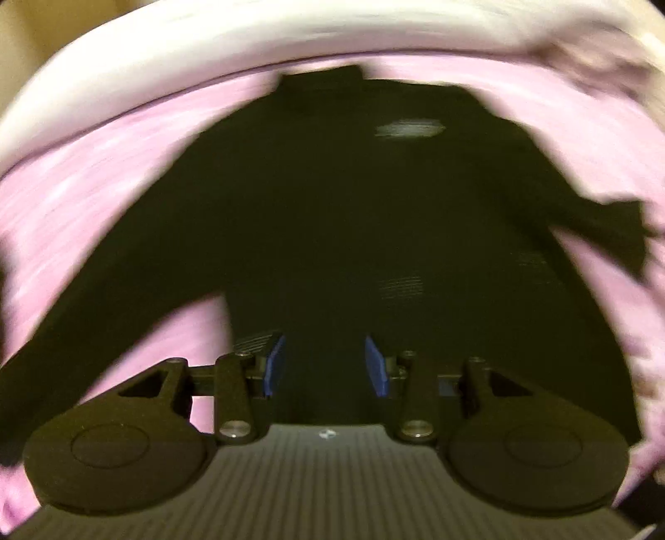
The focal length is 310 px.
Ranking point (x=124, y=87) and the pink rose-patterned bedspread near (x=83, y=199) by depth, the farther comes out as point (x=124, y=87).
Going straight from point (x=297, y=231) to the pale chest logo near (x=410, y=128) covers 0.213 m.
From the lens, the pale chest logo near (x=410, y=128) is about 0.373 m away.
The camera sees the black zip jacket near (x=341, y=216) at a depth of 0.310 m.
